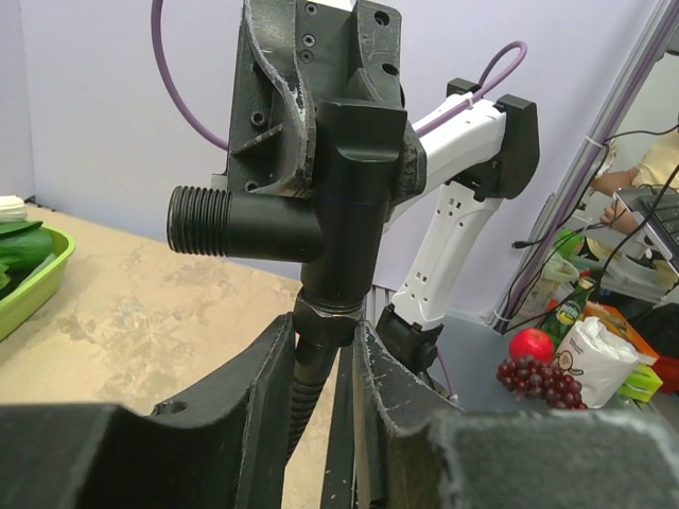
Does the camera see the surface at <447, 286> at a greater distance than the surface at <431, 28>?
no
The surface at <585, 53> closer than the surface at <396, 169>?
no
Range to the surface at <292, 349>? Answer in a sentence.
The camera is 12.7 cm from the surface at <292, 349>.
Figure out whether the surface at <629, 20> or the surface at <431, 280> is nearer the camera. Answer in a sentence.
The surface at <431, 280> is closer.
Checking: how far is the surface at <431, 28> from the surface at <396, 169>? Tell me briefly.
Best guess: 67.3 cm.
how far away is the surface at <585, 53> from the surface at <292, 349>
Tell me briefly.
Roughly 76.8 cm.
